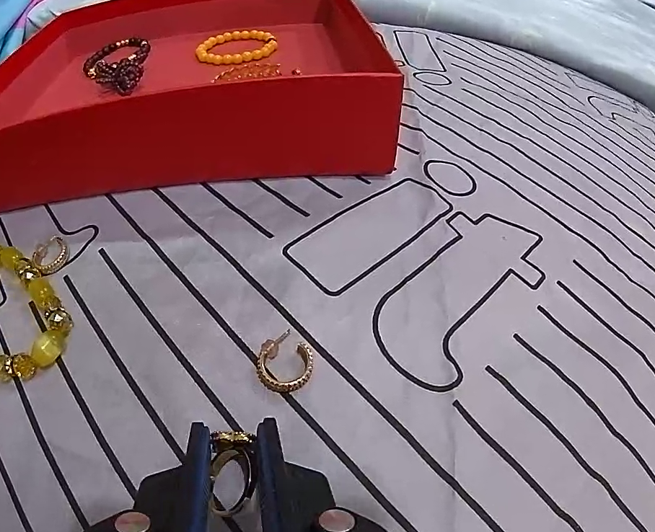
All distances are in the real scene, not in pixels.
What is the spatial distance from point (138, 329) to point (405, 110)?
18.9cm

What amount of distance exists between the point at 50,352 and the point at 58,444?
3.5 centimetres

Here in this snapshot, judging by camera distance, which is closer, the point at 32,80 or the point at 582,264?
the point at 582,264

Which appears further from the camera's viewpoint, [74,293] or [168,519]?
[74,293]

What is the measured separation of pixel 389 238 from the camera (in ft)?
0.581

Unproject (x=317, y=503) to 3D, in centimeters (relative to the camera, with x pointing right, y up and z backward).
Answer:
(0.0, -4.6, -7.8)

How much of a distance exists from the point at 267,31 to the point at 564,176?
0.258 meters

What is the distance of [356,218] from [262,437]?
4.20 inches

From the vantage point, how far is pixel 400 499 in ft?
0.369

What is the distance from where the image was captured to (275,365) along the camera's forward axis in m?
0.139

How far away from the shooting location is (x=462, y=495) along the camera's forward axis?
0.113 metres

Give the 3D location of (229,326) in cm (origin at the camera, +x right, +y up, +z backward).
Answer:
(-3.3, -2.1, -14.8)

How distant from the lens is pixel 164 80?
0.280m

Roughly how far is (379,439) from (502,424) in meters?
0.041

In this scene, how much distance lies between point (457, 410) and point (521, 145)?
0.170 m

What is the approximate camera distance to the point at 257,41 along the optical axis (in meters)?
0.325

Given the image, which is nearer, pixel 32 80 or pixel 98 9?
pixel 32 80

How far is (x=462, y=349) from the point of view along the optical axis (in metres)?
0.145

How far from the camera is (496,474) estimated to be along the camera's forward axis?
0.117 meters

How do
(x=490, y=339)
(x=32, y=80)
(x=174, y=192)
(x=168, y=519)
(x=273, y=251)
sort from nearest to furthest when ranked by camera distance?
(x=168, y=519)
(x=490, y=339)
(x=273, y=251)
(x=174, y=192)
(x=32, y=80)

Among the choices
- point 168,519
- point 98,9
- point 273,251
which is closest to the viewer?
point 168,519

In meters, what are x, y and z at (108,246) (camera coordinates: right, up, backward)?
(-0.090, 0.010, -0.171)

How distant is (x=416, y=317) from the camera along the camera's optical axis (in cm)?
15.3
